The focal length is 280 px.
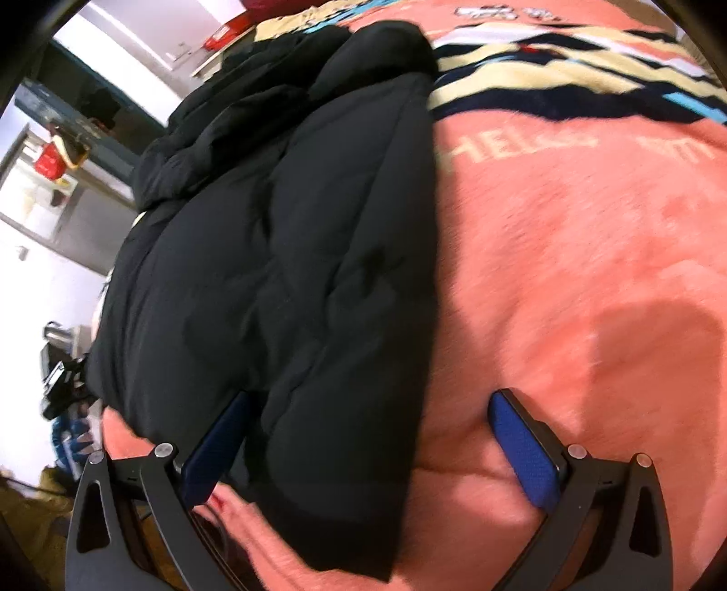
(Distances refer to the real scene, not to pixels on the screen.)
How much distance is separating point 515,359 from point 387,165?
0.320 ft

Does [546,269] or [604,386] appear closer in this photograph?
[604,386]

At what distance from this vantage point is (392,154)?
0.120 meters

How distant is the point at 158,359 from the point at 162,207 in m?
0.227

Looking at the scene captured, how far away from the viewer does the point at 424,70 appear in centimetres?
18.0

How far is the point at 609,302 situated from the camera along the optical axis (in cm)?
7.4

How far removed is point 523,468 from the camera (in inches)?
2.61

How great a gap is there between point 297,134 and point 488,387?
212 millimetres

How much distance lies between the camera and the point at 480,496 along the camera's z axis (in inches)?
2.96

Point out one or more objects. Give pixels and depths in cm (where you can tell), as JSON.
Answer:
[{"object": "coat", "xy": [291, 273]}, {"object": "salmon-pink blanket", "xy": [568, 282], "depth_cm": 8.4}]

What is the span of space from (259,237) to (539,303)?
12.5 centimetres

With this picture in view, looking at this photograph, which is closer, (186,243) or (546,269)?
(546,269)

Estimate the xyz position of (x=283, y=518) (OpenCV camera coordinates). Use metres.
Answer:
(-0.028, 0.068, 0.070)

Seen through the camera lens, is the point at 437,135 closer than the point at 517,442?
No

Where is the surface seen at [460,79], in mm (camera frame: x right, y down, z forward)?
(69, -172, 149)

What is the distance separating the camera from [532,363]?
84mm

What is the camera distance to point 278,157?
0.182 m

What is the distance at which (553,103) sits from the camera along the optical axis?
114 millimetres
